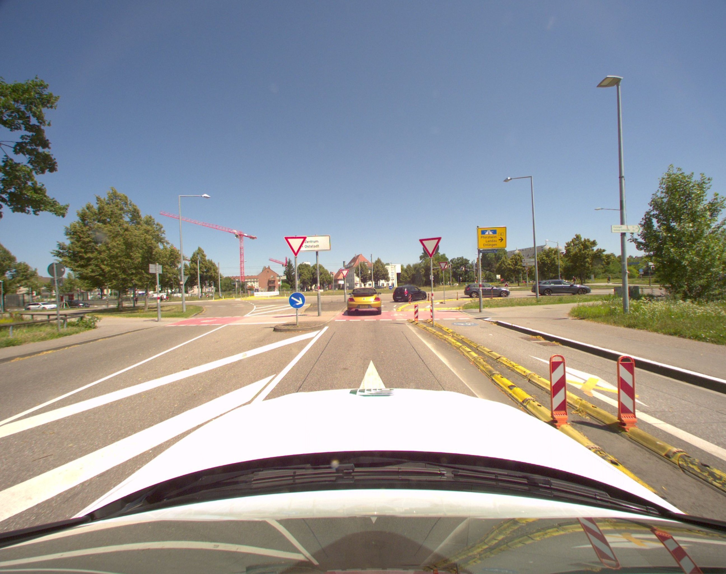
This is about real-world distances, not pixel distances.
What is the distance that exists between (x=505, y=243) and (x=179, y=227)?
79.0 ft

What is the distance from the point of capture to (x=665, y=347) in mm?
5448

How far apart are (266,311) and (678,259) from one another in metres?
22.7

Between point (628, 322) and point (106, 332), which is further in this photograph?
point (106, 332)

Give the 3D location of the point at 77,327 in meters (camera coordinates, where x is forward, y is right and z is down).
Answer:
(13.28, -14.21, 2.02)

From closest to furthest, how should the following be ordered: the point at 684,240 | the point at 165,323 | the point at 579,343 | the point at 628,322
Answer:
the point at 579,343 < the point at 628,322 < the point at 684,240 < the point at 165,323

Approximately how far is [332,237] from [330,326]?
5.33 m

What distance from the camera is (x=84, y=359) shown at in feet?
23.2

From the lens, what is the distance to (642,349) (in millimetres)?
5488

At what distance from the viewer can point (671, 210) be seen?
12.2 meters

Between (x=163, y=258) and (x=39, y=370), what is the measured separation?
2277 centimetres

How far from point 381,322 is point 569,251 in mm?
59844

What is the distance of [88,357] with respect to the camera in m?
7.25

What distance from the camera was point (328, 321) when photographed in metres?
11.2

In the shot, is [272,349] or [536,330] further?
[536,330]

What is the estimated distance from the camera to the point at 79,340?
32.4 ft

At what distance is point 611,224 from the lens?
29.1 feet

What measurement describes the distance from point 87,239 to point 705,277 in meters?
44.7

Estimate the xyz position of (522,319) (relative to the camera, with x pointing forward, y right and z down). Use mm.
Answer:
(10425, 5912, 1311)

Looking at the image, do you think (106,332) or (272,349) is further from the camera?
(106,332)

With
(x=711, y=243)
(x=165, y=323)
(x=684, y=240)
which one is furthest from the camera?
(x=165, y=323)

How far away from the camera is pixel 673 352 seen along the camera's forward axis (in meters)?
5.15

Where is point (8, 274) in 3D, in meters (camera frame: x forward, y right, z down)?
(45.42, -60.18, -1.82)
